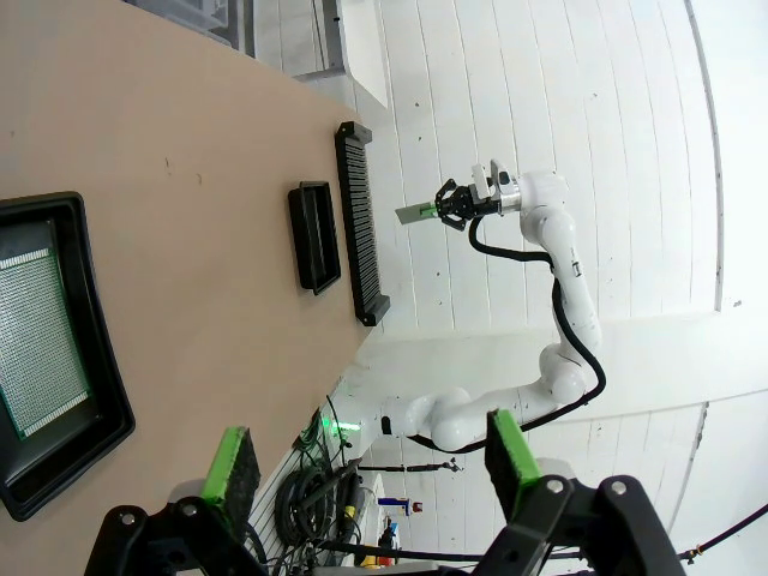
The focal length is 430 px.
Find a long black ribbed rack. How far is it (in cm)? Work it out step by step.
Pixel: (353, 137)
Opposite edges: (351, 121), (373, 325)
Apparent size = sqrt((373 - 351)**2 + (325 - 121)**2) = 205 px
True size ~ 47.9 cm
Distance from the camera = focal length * true size / apparent size = 430 * 47.9 / 205 = 100.5 cm
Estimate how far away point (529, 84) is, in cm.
180.9
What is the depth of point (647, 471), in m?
2.10
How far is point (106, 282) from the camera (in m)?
0.31
